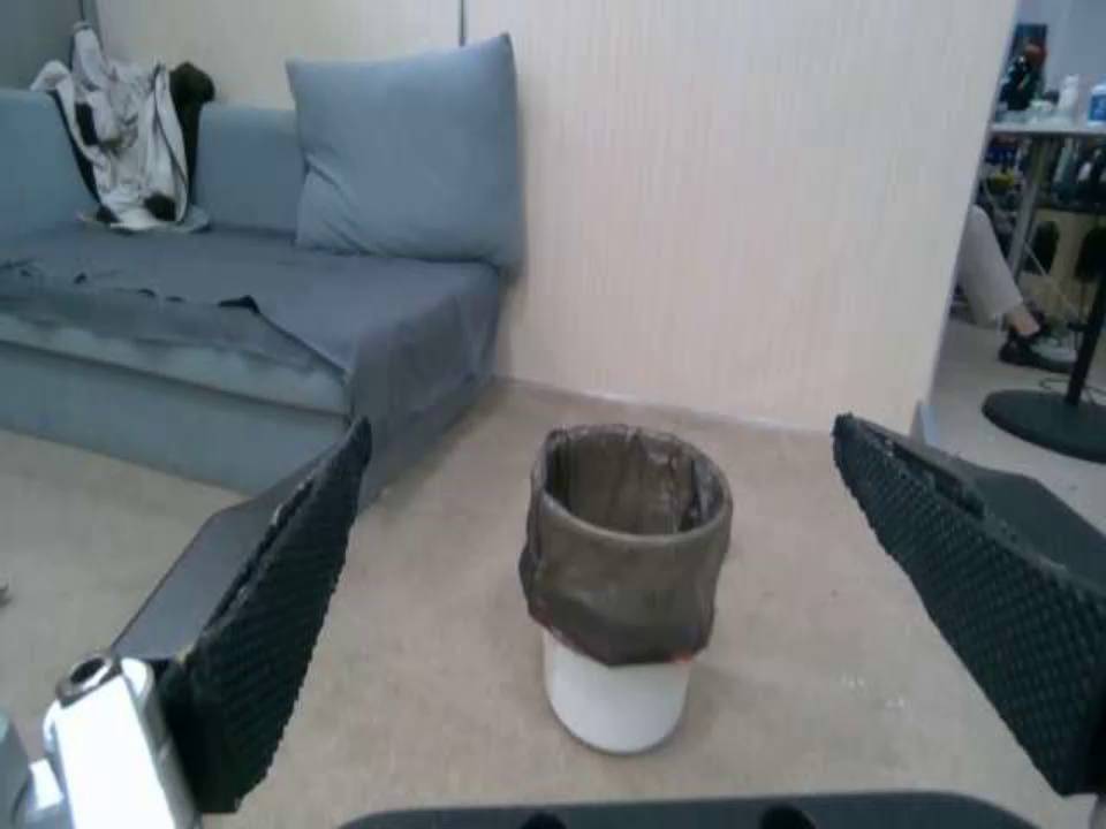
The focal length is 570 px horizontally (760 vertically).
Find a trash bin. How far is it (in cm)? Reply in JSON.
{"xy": [631, 508], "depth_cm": 83.6}
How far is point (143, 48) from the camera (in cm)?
175.5
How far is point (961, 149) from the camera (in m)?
1.323
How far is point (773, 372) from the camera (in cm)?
159.2
